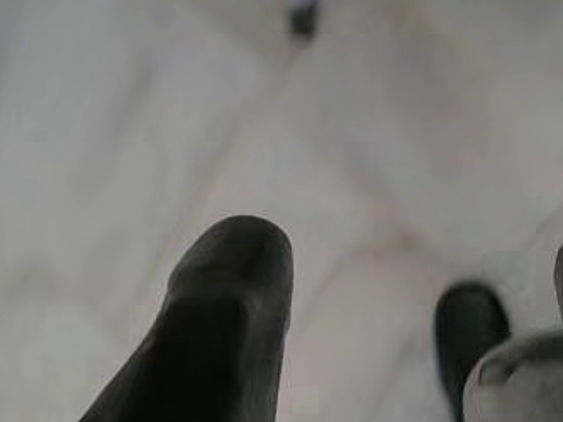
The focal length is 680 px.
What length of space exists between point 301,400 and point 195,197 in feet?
0.686

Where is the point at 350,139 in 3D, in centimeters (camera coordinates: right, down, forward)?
(6.3, -6.4, 61.5)

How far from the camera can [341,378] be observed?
616mm

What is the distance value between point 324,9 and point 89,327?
14.35 inches

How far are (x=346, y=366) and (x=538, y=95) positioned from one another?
298mm

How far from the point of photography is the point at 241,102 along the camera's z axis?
2.072 feet

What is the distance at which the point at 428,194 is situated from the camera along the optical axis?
23.73 inches

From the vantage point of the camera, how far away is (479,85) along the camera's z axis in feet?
1.948

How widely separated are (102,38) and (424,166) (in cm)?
31.7

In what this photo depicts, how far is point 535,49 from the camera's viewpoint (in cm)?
58.5

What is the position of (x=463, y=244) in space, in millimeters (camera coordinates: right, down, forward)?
(164, 31, 597)

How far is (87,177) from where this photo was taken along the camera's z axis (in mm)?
659

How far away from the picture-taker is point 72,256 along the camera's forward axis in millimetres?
663

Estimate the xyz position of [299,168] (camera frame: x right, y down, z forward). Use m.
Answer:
(0.018, -0.038, 0.623)

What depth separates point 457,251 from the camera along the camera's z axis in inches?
23.55

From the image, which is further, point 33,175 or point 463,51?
point 33,175

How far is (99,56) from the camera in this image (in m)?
0.655

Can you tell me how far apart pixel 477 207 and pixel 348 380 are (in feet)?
0.640

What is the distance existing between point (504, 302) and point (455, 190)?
0.110 m
